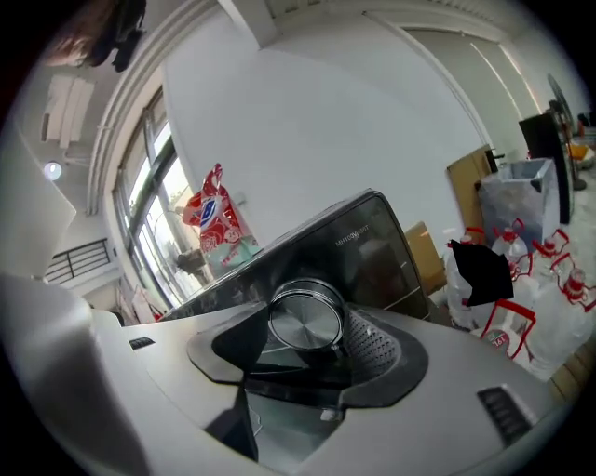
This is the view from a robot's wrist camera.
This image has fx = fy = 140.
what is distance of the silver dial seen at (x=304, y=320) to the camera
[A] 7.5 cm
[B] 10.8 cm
B

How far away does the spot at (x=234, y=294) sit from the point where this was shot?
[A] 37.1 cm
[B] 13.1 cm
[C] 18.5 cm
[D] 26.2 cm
B

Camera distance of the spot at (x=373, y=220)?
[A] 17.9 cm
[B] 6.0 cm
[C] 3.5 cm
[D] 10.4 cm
D

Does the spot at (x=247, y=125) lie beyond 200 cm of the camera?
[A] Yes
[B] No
B

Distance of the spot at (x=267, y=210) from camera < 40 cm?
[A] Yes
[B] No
B

